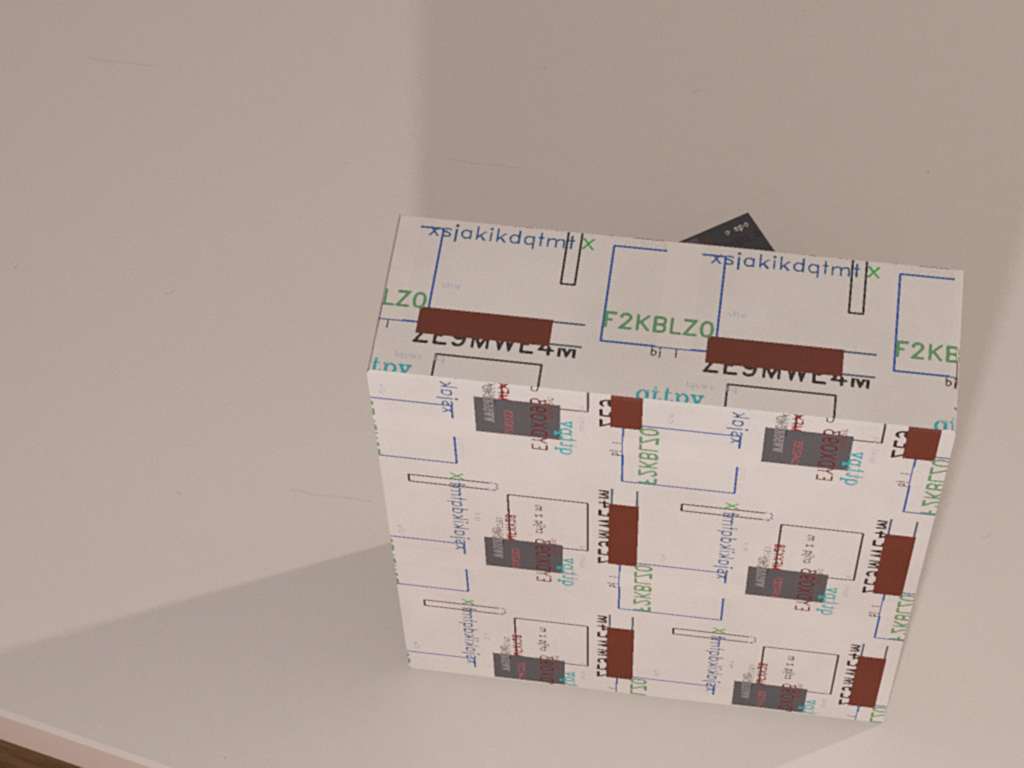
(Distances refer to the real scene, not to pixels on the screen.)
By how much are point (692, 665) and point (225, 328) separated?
25.4 centimetres

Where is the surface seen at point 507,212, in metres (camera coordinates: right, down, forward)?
(-0.002, -0.073, 1.019)

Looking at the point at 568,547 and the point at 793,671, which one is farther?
the point at 793,671

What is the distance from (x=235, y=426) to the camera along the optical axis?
3.165 feet

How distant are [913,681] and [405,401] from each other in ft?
0.866

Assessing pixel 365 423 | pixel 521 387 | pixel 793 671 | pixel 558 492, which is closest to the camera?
pixel 521 387

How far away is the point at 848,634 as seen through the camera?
0.831 m

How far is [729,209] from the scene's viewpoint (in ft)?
3.334

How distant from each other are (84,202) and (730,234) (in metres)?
0.280

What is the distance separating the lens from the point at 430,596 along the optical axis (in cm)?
85.1

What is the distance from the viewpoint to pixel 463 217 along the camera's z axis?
101.8 cm

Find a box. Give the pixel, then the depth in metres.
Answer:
(661, 461), 0.749 metres

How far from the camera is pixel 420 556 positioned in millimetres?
826

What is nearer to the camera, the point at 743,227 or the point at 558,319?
the point at 558,319

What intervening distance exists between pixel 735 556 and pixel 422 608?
128mm

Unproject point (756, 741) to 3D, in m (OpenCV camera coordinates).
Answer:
(0.091, 0.133, 0.886)

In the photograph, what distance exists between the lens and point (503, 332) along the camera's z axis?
0.735 meters

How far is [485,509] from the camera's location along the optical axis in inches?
31.16
